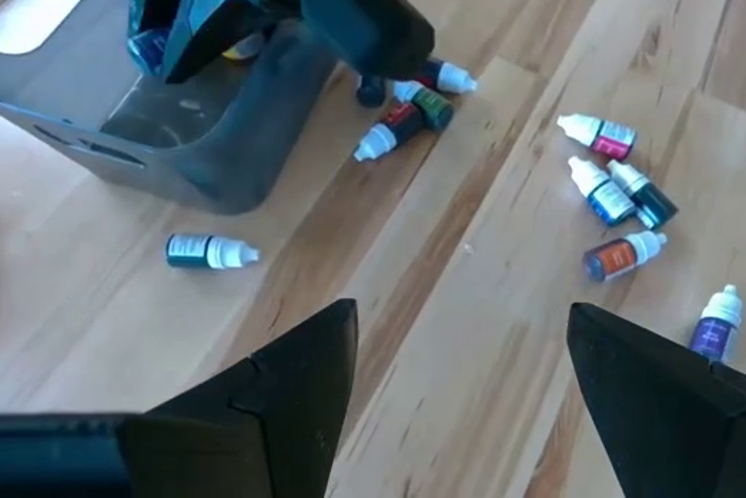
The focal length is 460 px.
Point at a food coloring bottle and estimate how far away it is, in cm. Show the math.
Pixel: (612, 204)
Edges: (569, 159), (624, 217)
Size in pixels = sqrt((624 - 569)**2 + (217 - 159)**2) = 80 px
Real size ~ 4.9 cm
Depth = focal length * real size / size in pixels = 460 * 4.9 / 80 = 28.2 cm
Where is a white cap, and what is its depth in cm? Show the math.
Pixel: (579, 126)
Edges: (561, 116), (596, 134)
Size in pixels = sqrt((596 - 561)**2 + (134 - 116)**2) = 39 px
Real size ~ 2.5 cm
Depth = focal length * real size / size in pixels = 460 * 2.5 / 39 = 29.5 cm
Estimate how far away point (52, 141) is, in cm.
24.0
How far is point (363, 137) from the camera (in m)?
0.299
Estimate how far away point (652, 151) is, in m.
0.300
